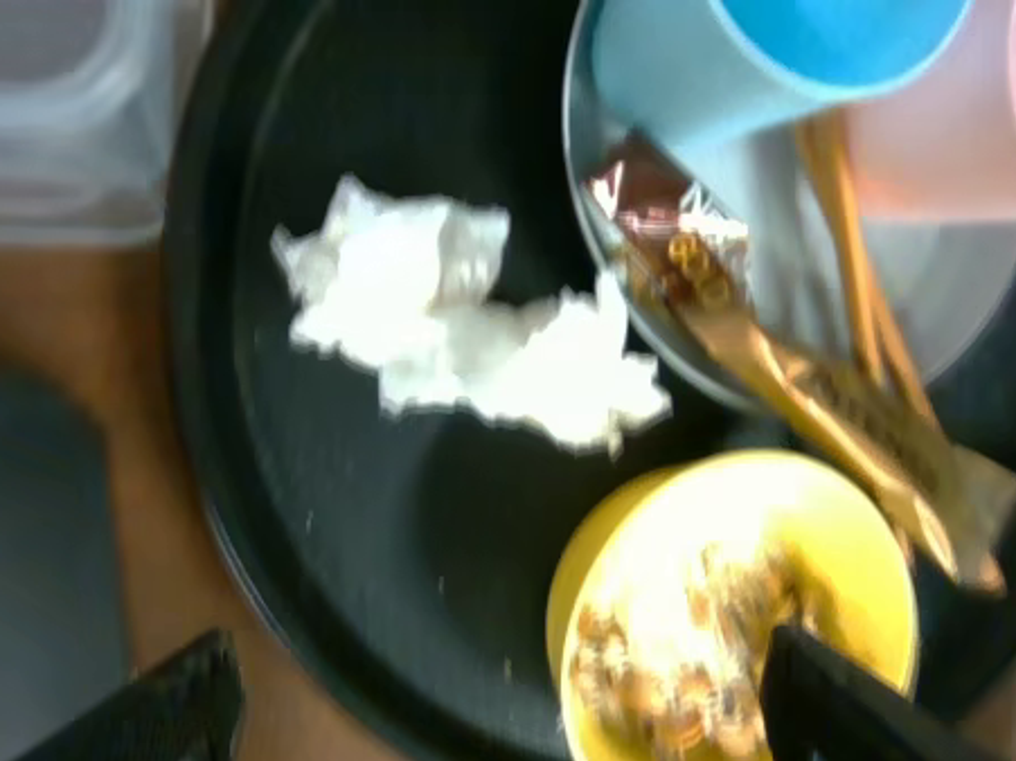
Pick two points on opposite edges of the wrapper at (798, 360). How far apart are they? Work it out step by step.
Actual size ≈ 16.5 cm
Opposite edges: (595, 177), (997, 539)
Apparent size = sqrt((997 - 595)^2 + (539 - 177)^2) = 541 px
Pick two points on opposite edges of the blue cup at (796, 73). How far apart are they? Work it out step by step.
Actual size ≈ 9.1 cm
Opposite edges: (595, 73), (920, 73)
Apparent size = 920 - 595 = 325 px
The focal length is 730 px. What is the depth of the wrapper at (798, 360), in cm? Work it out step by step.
Depth = focal length * actual size / apparent size = 730 * 16.5 / 541 = 22.3 cm
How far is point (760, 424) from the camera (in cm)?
26.5
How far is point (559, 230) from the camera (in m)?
0.240
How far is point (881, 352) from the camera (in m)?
0.249
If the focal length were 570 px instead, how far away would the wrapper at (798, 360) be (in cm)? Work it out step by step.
Depth = focal length * actual size / apparent size = 570 * 16.5 / 541 = 17.4 cm
